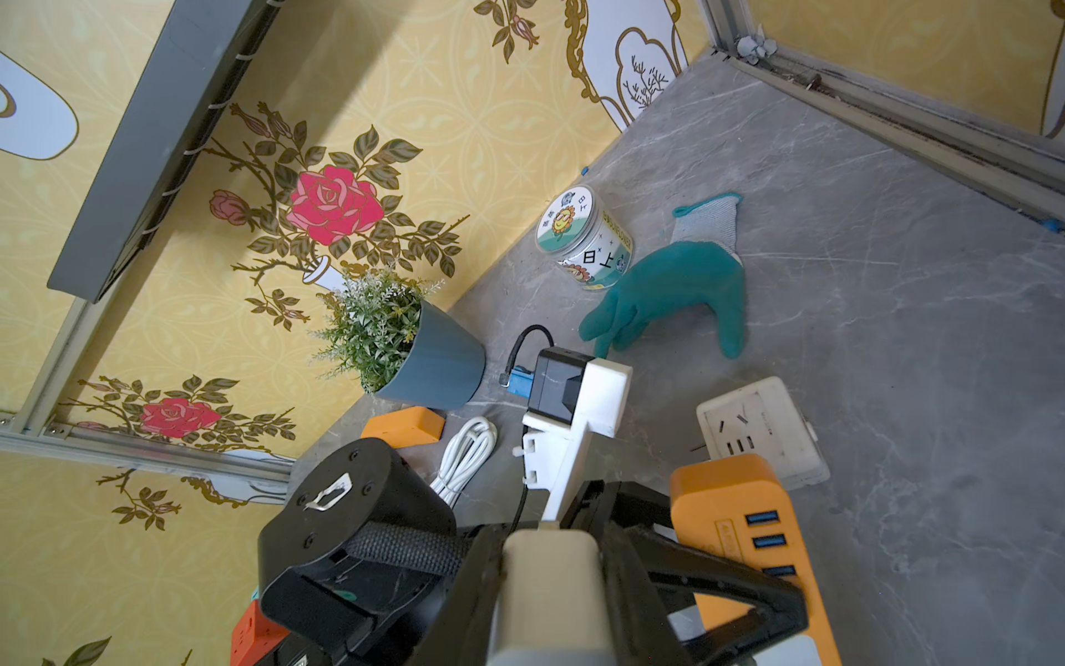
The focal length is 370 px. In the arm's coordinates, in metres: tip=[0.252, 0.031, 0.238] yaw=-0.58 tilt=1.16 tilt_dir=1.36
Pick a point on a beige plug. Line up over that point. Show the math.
Beige plug: pixel (553, 600)
Going straight down, the gripper lands at: (664, 564)
Error right in the picture: about 0.012 m, after correcting for the viewing angle (in raw pixels, the point is left of the landing spot)
Error up in the picture: about -0.010 m
Picture right, in the arm's axes = (cos(yaw), sin(yaw)) = (cos(-0.58), sin(-0.58)) = (0.836, -0.548)
Picture up, in the arm's axes = (-sin(yaw), cos(yaw)) = (0.548, 0.836)
Move = error right * picture right + error up * picture up = 0.012 * (0.836, -0.548) + (-0.010) * (0.548, 0.836) = (0.005, -0.015) m
Target = tip + move = (0.252, 0.031) + (0.005, -0.015) = (0.257, 0.016) m
Length of the move = sqrt(0.005^2 + (-0.015)^2) = 0.016 m
Already lined up (within 0.02 m)? 0.016 < 0.02, so yes
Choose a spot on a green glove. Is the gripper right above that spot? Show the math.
Green glove: pixel (674, 288)
Going straight down, the gripper lands at: (664, 564)
Error right in the picture: about -0.012 m, after correcting for the viewing angle (in raw pixels, the point is right of the landing spot)
Error up in the picture: about 0.211 m
Picture right, in the arm's axes = (cos(yaw), sin(yaw)) = (cos(-0.58), sin(-0.58)) = (0.836, -0.548)
Picture up, in the arm's axes = (-sin(yaw), cos(yaw)) = (0.548, 0.836)
Move = error right * picture right + error up * picture up = -0.012 * (0.836, -0.548) + 0.211 * (0.548, 0.836) = (0.106, 0.183) m
Target = tip + move = (0.252, 0.031) + (0.106, 0.183) = (0.358, 0.214) m
Length of the move = sqrt(0.106^2 + 0.183^2) = 0.211 m
Lined up (within 0.02 m)? 0.211 >= 0.02, so no
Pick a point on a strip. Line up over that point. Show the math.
Strip: pixel (733, 508)
Going straight down, the gripper lands at: (664, 564)
Error right in the picture: about 0.023 m
Error up in the picture: about 0.019 m
Picture right, in the arm's axes = (cos(yaw), sin(yaw)) = (cos(-0.58), sin(-0.58)) = (0.836, -0.548)
Picture up, in the arm's axes = (-sin(yaw), cos(yaw)) = (0.548, 0.836)
Move = error right * picture right + error up * picture up = 0.023 * (0.836, -0.548) + 0.019 * (0.548, 0.836) = (0.030, 0.003) m
Target = tip + move = (0.252, 0.031) + (0.030, 0.003) = (0.282, 0.034) m
Length of the move = sqrt(0.030^2 + 0.003^2) = 0.030 m
Already lined up (within 0.02 m)? 0.030 >= 0.02, so no
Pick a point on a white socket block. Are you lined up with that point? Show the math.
White socket block: pixel (761, 438)
Going straight down, the gripper lands at: (664, 564)
Error right in the picture: about 0.027 m
Error up in the picture: about 0.068 m
Picture right, in the arm's axes = (cos(yaw), sin(yaw)) = (cos(-0.58), sin(-0.58)) = (0.836, -0.548)
Picture up, in the arm's axes = (-sin(yaw), cos(yaw)) = (0.548, 0.836)
Move = error right * picture right + error up * picture up = 0.027 * (0.836, -0.548) + 0.068 * (0.548, 0.836) = (0.060, 0.042) m
Target = tip + move = (0.252, 0.031) + (0.060, 0.042) = (0.312, 0.073) m
Length of the move = sqrt(0.060^2 + 0.042^2) = 0.073 m
Lined up (within 0.02 m)? 0.073 >= 0.02, so no
